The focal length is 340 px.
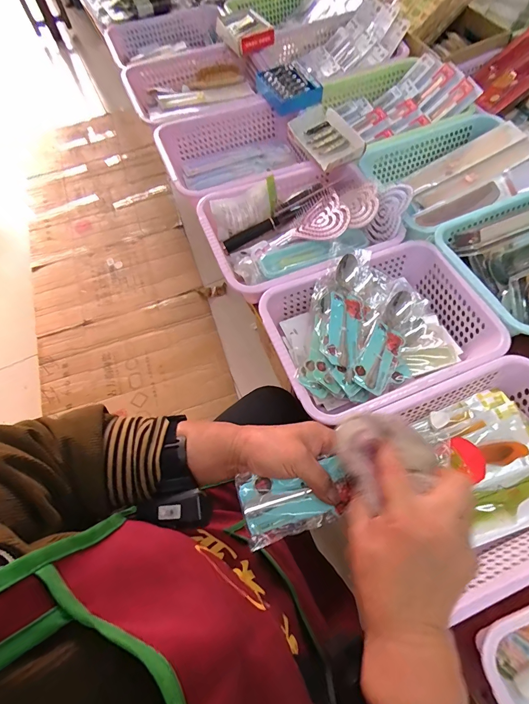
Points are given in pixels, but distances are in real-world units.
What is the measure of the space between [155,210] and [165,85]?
500 millimetres

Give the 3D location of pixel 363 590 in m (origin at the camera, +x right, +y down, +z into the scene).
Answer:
(0.076, 0.184, 0.251)

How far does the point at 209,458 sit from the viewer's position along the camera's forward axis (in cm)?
32.8

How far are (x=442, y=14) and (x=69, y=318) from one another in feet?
4.570

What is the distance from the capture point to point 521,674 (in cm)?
38.1

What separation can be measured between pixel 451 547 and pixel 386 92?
1.000m

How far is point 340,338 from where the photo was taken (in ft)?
1.729

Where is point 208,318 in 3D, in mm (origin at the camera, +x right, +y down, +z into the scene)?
(-198, -111, 1182)

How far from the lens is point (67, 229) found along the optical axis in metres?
1.331

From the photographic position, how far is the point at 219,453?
0.328 metres

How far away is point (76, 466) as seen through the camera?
0.306 meters

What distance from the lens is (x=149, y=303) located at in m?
1.188

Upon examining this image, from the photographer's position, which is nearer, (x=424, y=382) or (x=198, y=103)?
(x=424, y=382)

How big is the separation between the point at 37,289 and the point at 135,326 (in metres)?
0.425

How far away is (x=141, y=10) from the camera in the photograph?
41.19 inches

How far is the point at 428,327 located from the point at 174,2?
4.022ft

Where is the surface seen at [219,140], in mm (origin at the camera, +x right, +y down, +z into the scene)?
(-107, -498, 828)

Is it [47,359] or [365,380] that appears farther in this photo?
[47,359]

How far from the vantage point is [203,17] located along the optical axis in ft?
3.504

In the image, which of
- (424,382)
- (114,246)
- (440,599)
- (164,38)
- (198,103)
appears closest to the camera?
(440,599)

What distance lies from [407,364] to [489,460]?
178 millimetres

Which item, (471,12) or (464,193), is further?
(471,12)

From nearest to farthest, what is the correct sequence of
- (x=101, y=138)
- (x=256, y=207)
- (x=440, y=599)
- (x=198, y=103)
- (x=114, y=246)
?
1. (x=440, y=599)
2. (x=256, y=207)
3. (x=198, y=103)
4. (x=114, y=246)
5. (x=101, y=138)
